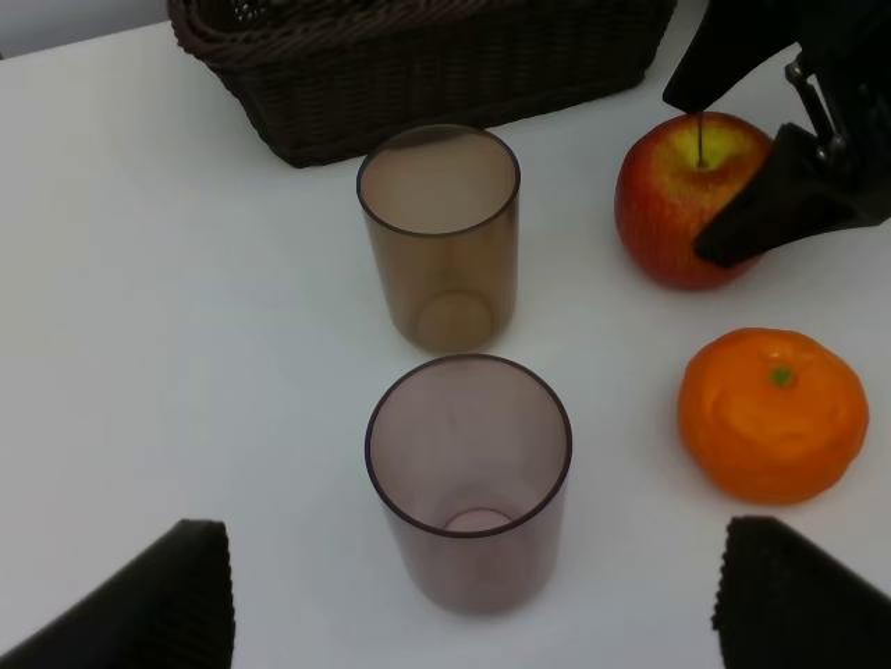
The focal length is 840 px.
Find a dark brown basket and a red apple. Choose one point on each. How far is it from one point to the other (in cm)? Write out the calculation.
Dark brown basket: at (418, 68), depth ≈ 46.2 cm
Red apple: at (684, 211), depth ≈ 38.5 cm
Offset in the image plane ≈ 15.2 cm
Depth offset = 46.2 - 38.5 = 7.7 cm
Total distance = √(offset in the image plane² + depth offset²) = √(15.2² + 7.7²) = 17.0 cm
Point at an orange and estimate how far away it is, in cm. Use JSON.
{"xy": [771, 414], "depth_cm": 33.0}
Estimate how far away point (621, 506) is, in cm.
36.9
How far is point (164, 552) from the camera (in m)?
0.107
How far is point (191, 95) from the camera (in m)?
0.548
